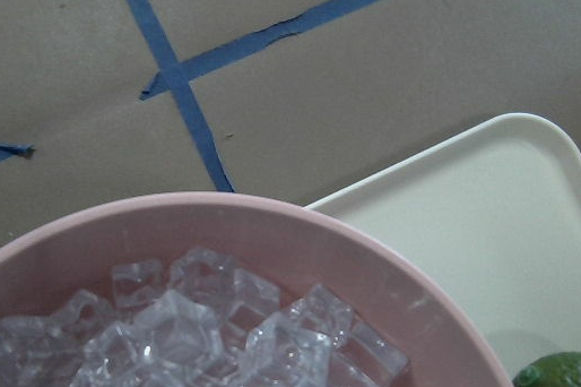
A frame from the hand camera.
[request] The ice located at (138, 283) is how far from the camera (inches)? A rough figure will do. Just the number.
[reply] 7
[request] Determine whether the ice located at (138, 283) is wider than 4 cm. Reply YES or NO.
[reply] NO.
